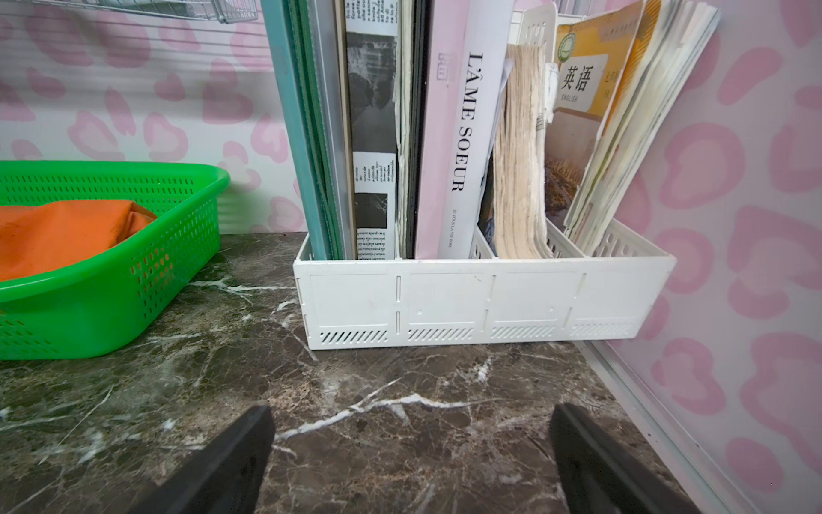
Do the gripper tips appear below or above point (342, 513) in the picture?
above
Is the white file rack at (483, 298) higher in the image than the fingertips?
yes
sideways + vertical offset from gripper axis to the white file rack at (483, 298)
right by 6 centimetres / down by 6 centimetres
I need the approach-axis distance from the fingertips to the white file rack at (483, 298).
15 centimetres
